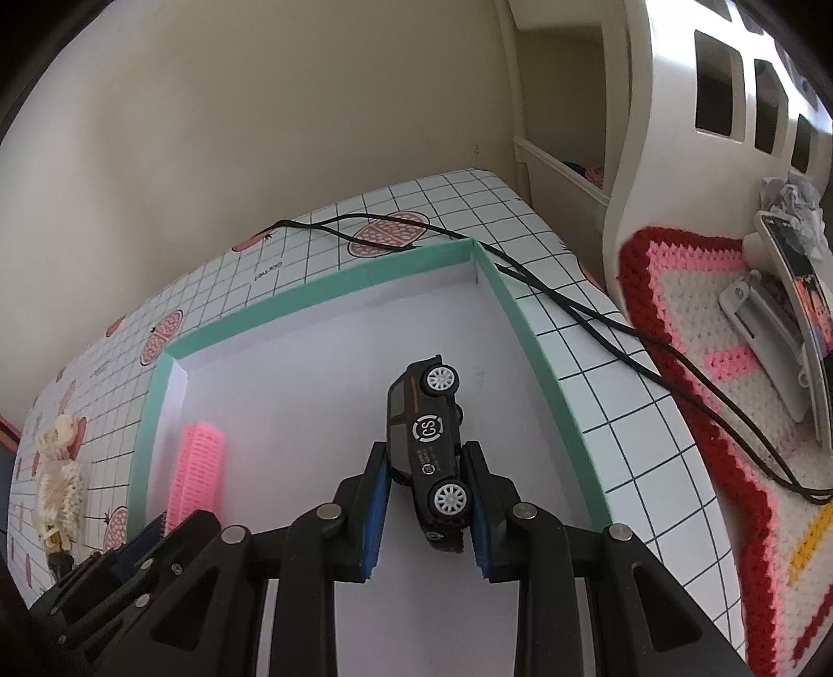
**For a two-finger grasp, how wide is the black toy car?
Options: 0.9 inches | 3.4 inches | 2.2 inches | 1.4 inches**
0.9 inches

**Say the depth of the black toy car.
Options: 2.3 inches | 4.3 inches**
4.3 inches

